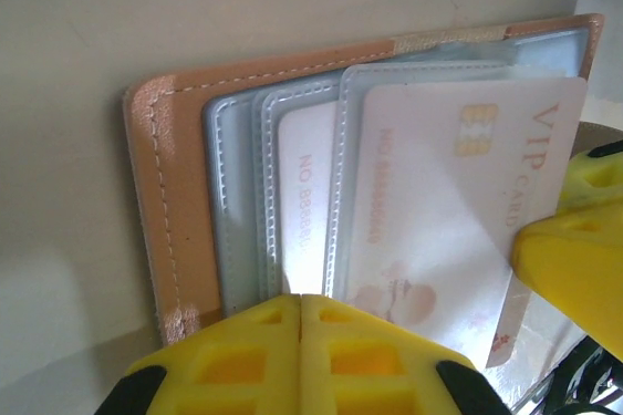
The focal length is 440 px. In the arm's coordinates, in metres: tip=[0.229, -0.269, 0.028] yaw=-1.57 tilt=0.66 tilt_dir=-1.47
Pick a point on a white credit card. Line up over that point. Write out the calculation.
White credit card: pixel (459, 190)
Going straight down, the gripper lands at: (268, 287)
Error right in the image ≈ 0.037 m
Error up in the image ≈ 0.022 m
Image right, in the arm's axes = (cos(yaw), sin(yaw)) = (cos(-1.57), sin(-1.57)) = (0.001, -1.000)
Image up, in the arm's axes = (-sin(yaw), cos(yaw)) = (1.000, 0.001)
Move = error right × image right + error up × image up = 0.037 × (0.001, -1.000) + 0.022 × (1.000, 0.001) = (0.022, -0.037) m
New position = tip + move = (0.229, -0.269) + (0.022, -0.037) = (0.251, -0.306) m
Length of the move = √(0.022² + (-0.037)²) = 0.043 m
Lined up before the move (within 0.02 m)? 0.043 ≥ 0.02, so no
